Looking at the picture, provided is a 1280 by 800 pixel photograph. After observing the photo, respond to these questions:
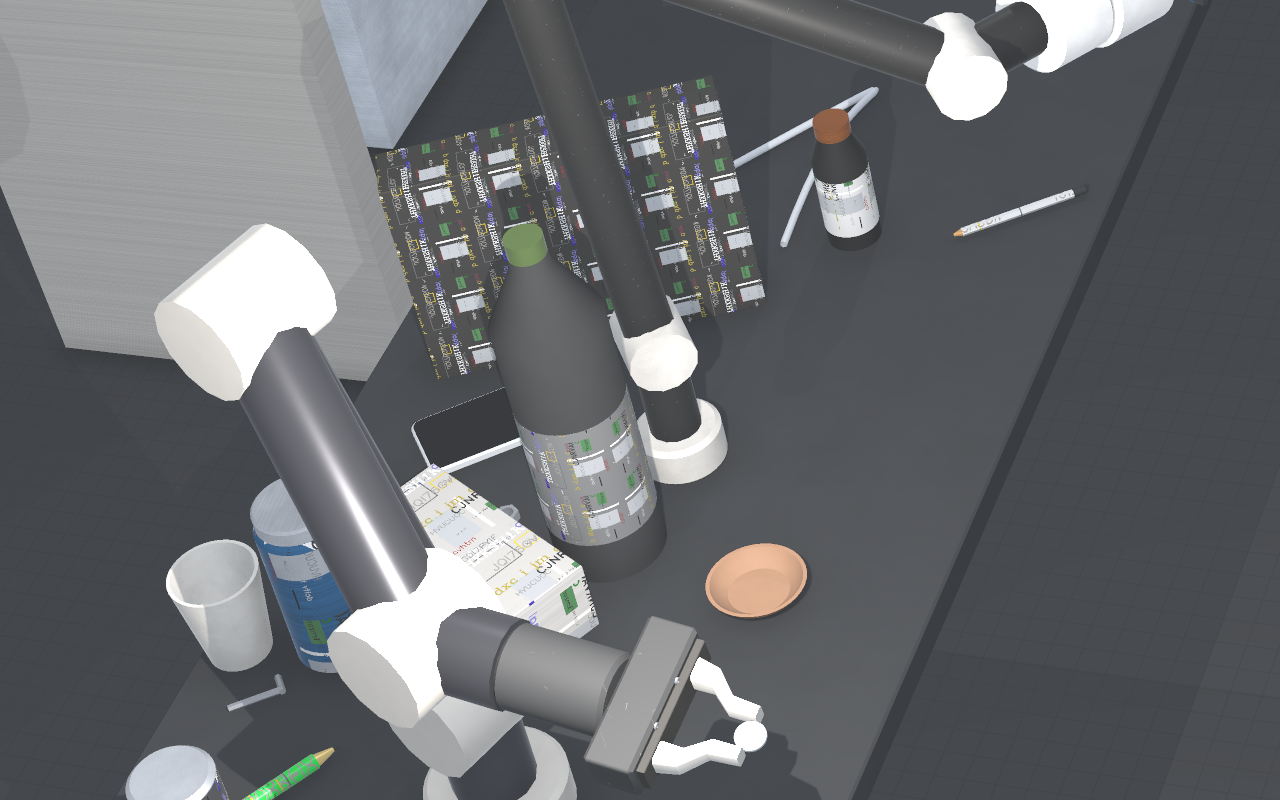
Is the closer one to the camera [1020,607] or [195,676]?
[195,676]

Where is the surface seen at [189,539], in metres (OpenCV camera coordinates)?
(-0.496, 0.154, 4.159)

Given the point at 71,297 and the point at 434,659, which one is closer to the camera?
the point at 434,659

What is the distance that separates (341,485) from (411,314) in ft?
2.369

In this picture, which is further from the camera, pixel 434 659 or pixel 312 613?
pixel 312 613

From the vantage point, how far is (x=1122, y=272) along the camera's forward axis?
4173 millimetres

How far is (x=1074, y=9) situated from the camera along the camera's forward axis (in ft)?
8.826

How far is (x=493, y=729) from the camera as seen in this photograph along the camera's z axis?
8.632ft

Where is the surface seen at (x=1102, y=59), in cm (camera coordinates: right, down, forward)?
(39.8, -29.3, 325.5)

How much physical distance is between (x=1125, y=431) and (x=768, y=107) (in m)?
0.841

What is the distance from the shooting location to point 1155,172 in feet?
14.072

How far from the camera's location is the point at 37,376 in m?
4.429

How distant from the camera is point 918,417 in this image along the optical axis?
2.963 m

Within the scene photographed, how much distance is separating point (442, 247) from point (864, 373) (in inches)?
13.87

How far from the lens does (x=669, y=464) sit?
2944 mm

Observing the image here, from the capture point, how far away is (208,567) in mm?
2908

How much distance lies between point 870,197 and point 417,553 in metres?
0.756
